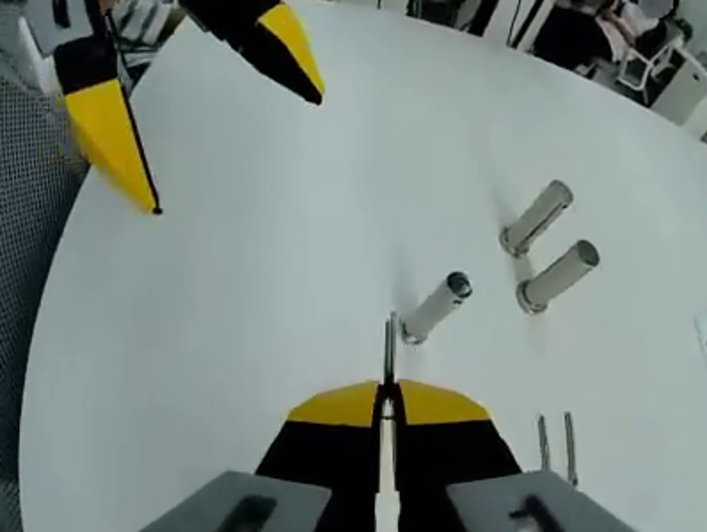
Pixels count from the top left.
What's the depth of the surface at (242, 232) in this frame? 224 mm
What's the depth of the surface at (564, 413) in this frame? 209 mm
What's the depth of the surface at (542, 447) in this frame? 195 mm
What's the depth of the surface at (434, 280) in this frame? 238 mm
What's the depth of the surface at (585, 121) in this frame? 412 mm
